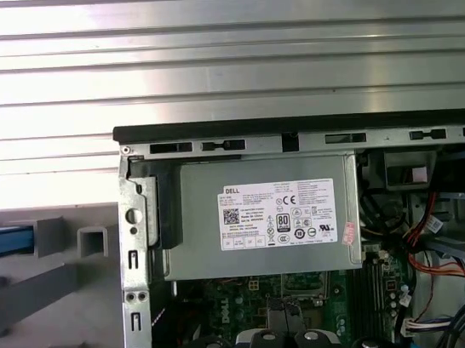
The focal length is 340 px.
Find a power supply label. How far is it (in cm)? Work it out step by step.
Location: (283, 213)
Edge pixels: (218, 218), (335, 210)
Apparent size = √((335 − 218)² + (218 − 210)²) = 117 px
Physical size ≈ 7.7 cm
Distance = focal length × physical size ÷ apparent size = 340 × 7.7 ÷ 117 = 22.4 cm
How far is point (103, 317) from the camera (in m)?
0.37
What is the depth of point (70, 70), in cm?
38.0
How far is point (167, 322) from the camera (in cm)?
24.1
